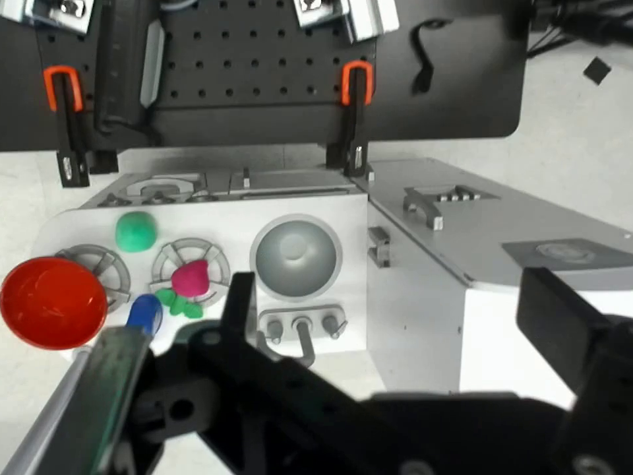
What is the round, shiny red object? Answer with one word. Bowl
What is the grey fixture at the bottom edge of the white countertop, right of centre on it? It is a toy faucet with a knob on each side.
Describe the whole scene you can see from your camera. I'm looking down at a toy kitchen with a white countertop, two grey burners and a round grey basin, next to a grey and white cabinet-like unit. A red container and some small green, pink and blue items are on or above the counter. A dark table with orange-tipped clamps runs along the top, and dark gripper parts fill the bottom of the view.
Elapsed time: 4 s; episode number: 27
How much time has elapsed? 4 s have elapsed.
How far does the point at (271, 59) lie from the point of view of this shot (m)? About 0.427 meters
